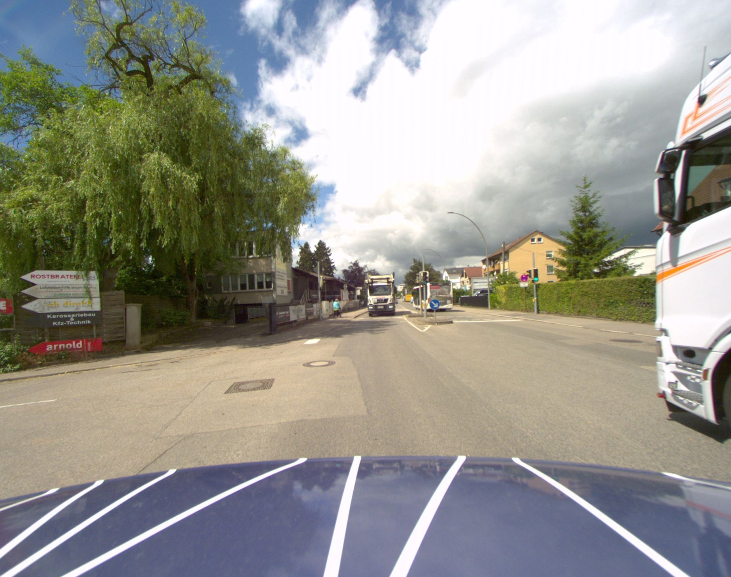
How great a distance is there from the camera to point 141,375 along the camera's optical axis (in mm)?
8242

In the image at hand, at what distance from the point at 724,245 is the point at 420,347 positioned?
7.97 m

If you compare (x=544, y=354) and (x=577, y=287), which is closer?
(x=544, y=354)

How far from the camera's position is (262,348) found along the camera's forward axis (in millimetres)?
11633

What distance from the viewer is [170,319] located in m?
17.4

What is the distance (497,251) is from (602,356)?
209 ft

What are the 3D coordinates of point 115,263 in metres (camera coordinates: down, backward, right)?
(-0.92, -11.42, -9.39)

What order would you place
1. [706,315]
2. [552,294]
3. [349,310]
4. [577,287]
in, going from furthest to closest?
1. [349,310]
2. [552,294]
3. [577,287]
4. [706,315]

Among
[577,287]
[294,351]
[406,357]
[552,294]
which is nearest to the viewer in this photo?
[406,357]

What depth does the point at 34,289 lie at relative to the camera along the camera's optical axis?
9601 millimetres

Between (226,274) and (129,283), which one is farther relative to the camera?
(226,274)

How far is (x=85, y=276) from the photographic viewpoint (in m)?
10.4

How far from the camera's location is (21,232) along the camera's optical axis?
385 inches

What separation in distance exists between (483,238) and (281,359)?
26.9 meters

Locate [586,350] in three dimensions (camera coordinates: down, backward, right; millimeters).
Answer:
(1887, -9357, 6631)

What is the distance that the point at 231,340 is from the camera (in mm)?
13679

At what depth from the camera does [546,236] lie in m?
55.4

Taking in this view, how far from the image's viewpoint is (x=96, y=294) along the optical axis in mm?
10519

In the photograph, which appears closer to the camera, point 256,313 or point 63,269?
point 63,269

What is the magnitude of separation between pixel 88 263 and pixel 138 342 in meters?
3.17

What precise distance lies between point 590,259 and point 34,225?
29027 mm

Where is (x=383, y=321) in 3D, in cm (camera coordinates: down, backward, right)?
(241, -2215, 131)

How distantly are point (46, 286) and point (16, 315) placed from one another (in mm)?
1324
